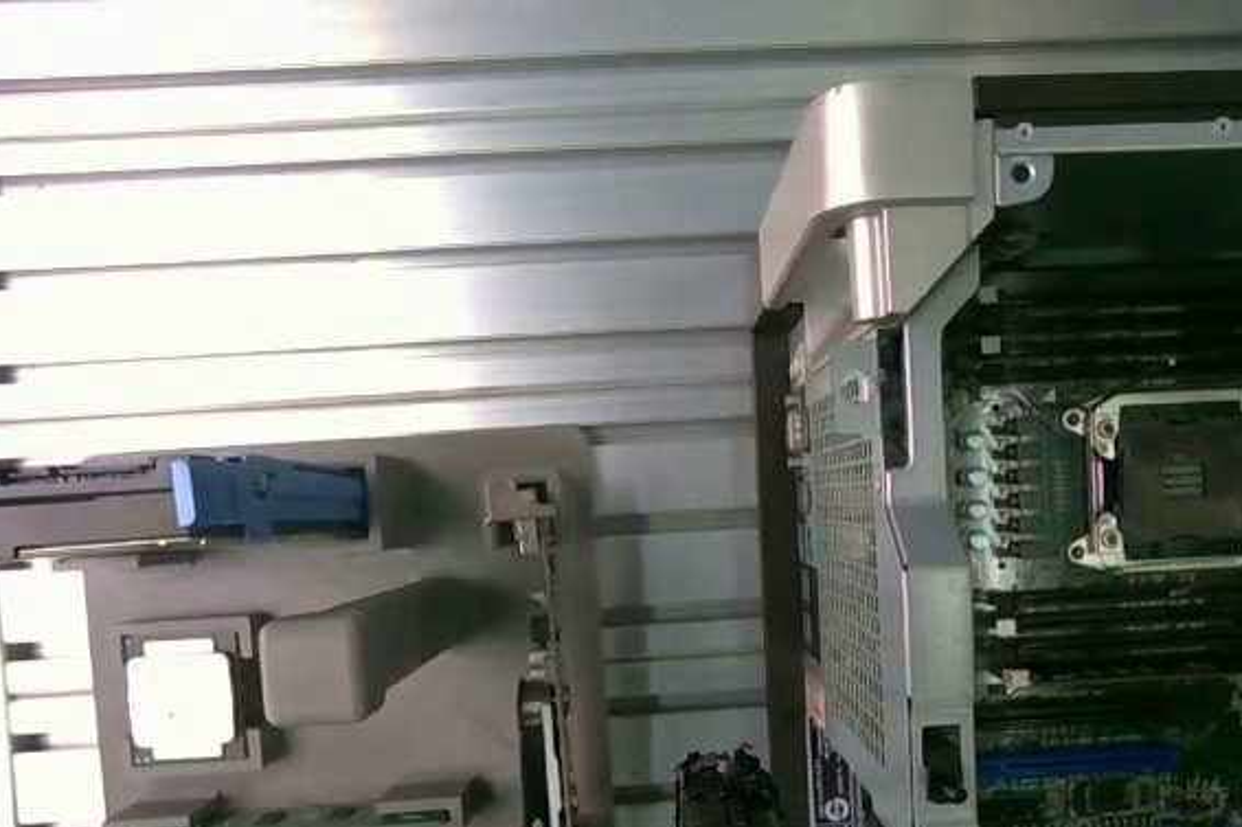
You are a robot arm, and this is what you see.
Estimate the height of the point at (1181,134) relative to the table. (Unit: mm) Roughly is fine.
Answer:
It's 164 mm up.
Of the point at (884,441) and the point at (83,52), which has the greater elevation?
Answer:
It's the point at (884,441).
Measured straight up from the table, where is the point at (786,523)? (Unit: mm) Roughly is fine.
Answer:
Its height is 16 mm.
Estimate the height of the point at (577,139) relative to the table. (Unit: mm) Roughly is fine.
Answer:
It's 0 mm up.
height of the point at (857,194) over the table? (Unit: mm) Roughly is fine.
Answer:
It's 164 mm up.
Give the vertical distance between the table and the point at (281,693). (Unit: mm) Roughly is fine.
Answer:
Its height is 145 mm.
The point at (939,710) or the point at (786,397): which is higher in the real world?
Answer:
The point at (939,710) is higher.
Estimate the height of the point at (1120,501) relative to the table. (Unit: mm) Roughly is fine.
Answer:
It's 17 mm up.
